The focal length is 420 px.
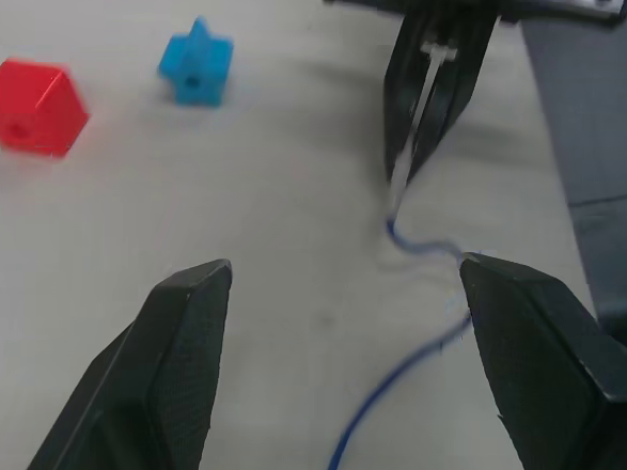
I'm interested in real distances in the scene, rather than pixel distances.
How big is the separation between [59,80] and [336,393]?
174 mm

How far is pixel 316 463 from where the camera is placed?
0.13m

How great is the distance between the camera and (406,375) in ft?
0.47

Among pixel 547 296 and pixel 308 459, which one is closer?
pixel 547 296

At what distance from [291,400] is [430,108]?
12.6 centimetres

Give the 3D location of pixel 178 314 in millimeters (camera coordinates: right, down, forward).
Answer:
(-22, 13, 69)

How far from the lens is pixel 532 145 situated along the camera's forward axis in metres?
0.21

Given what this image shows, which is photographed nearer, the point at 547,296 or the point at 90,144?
the point at 547,296

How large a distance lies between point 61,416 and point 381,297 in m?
0.12

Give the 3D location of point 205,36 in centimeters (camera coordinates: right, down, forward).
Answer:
(-5.4, -9.9, 20.7)

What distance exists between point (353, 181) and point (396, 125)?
31 millimetres

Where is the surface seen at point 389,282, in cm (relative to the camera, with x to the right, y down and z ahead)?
(2.9, 1.8, 16.3)

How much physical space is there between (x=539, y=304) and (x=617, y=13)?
0.15m

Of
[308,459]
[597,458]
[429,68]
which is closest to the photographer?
[597,458]

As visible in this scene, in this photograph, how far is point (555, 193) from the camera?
0.655 ft

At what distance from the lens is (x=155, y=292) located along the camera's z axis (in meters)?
0.07

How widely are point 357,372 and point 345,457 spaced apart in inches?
1.05

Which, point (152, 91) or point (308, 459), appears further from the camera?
point (152, 91)

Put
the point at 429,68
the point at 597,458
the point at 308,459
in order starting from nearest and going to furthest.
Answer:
1. the point at 597,458
2. the point at 308,459
3. the point at 429,68

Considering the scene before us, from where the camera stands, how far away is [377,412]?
13.6 cm

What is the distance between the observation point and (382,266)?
166 millimetres

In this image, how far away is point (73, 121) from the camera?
0.19 metres

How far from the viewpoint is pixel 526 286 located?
0.245ft
